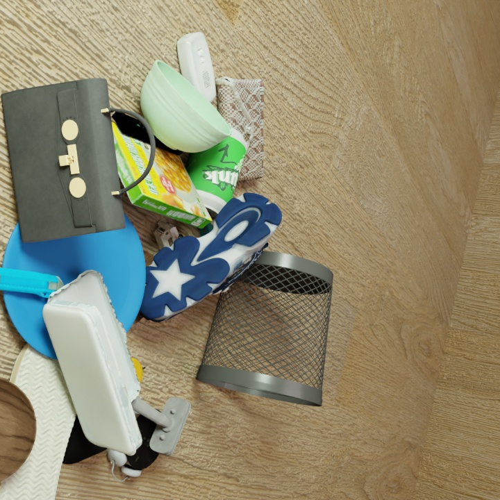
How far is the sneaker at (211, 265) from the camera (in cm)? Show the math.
Edges: (139, 309), (280, 210)
Actual span parallel to the image plane: about 26.8 cm
Span in the image = sqrt((280 - 139)^2 + (309 - 210)^2) = 172 px
Focal length: about 640 px
Depth = focal length * actual span / span in the image = 640 * 26.8 / 172 = 99.7 cm
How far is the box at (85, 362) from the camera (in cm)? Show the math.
Edges: (75, 278), (133, 455)
Actual span parallel to the image plane: about 23.3 cm
Span in the image = sqrt((133 - 75)^2 + (455 - 278)^2) = 186 px
Depth = focal length * actual span / span in the image = 640 * 23.3 / 186 = 80.2 cm
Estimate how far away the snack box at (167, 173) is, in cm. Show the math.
Edges: (113, 119), (208, 224)
Actual span parallel to the image plane: about 20.2 cm
Span in the image = sqrt((208 - 113)^2 + (224 - 119)^2) = 142 px
Depth = focal length * actual span / span in the image = 640 * 20.2 / 142 = 91.0 cm
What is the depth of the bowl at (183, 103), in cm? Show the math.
Edges: (153, 63), (229, 136)
Actual span parallel to the image plane: about 15.4 cm
Span in the image = sqrt((229 - 153)^2 + (136 - 63)^2) = 105 px
Depth = focal length * actual span / span in the image = 640 * 15.4 / 105 = 93.9 cm
